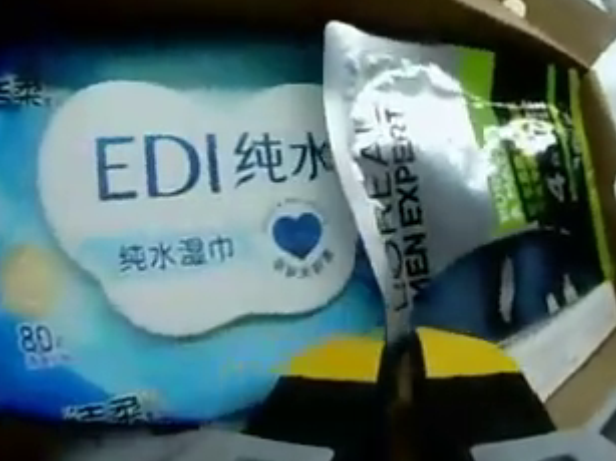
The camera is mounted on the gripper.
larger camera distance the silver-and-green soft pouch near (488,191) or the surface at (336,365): The silver-and-green soft pouch near (488,191).
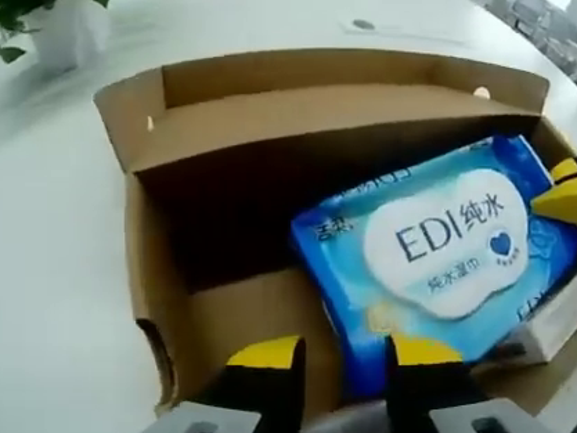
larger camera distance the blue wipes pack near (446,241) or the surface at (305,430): The blue wipes pack near (446,241).
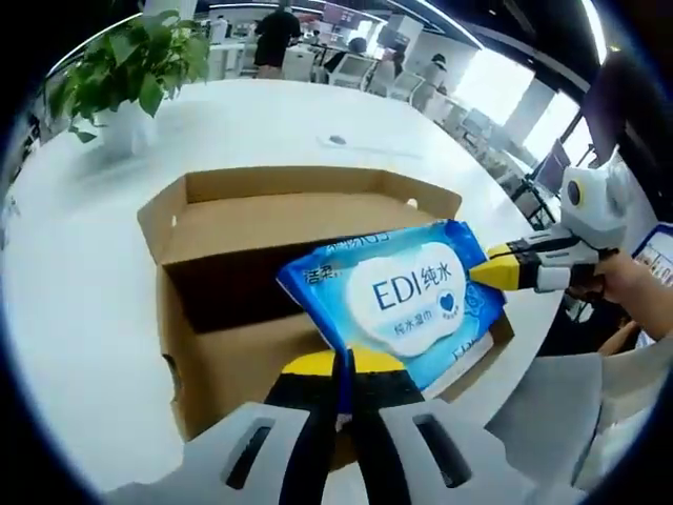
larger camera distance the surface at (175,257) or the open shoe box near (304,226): The open shoe box near (304,226).
